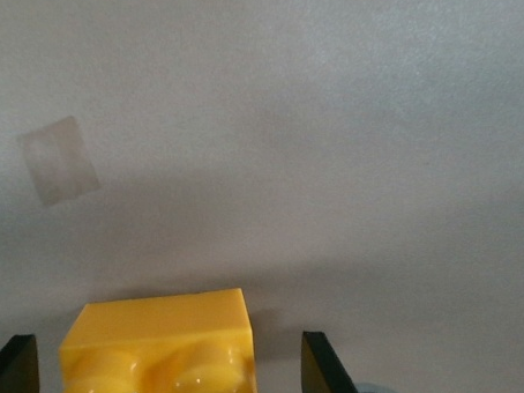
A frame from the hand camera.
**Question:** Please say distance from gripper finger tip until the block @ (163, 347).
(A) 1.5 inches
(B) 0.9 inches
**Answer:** B

